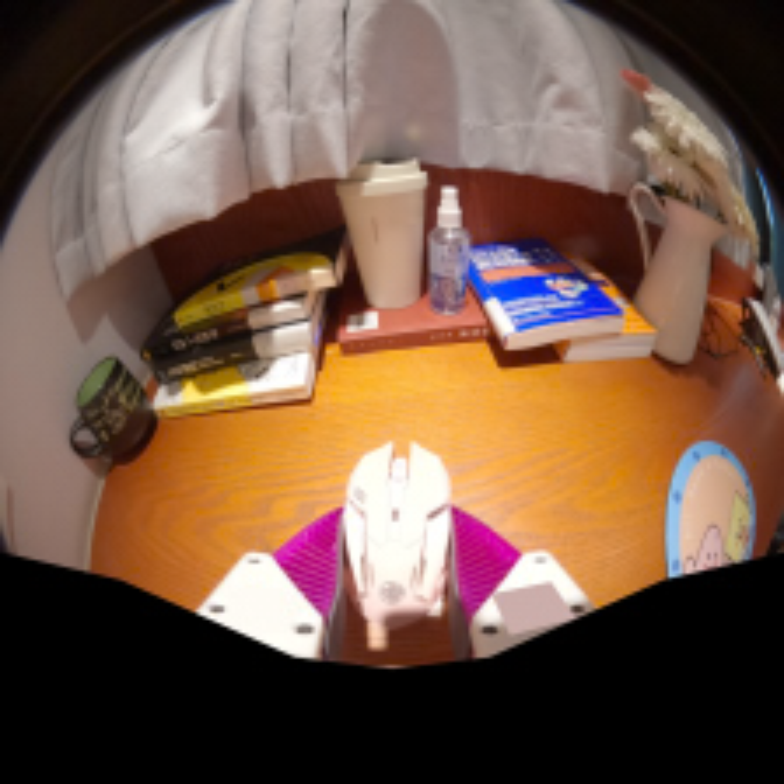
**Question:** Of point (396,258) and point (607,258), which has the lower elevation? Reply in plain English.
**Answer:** Of point (396,258) and point (607,258), point (607,258) is lower.

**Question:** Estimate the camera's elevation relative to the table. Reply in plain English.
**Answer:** The lens's height over the table is 8.1 inches.

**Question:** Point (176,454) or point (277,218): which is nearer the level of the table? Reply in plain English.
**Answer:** Of point (176,454) and point (277,218), point (176,454) is lower.

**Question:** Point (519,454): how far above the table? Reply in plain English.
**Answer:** Measured up from the table, point (519,454) is at 0.0 inches.

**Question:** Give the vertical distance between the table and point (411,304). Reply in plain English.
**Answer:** Relative to the table, the height of point (411,304) is 1.0 inches.

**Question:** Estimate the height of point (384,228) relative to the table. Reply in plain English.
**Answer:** Point (384,228) is 4.8 inches above the table.

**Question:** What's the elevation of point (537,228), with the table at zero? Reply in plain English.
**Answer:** Relative to the table, the height of point (537,228) is 3.1 inches.

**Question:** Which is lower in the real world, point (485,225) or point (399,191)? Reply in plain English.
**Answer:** Of point (485,225) and point (399,191), point (485,225) is lower.

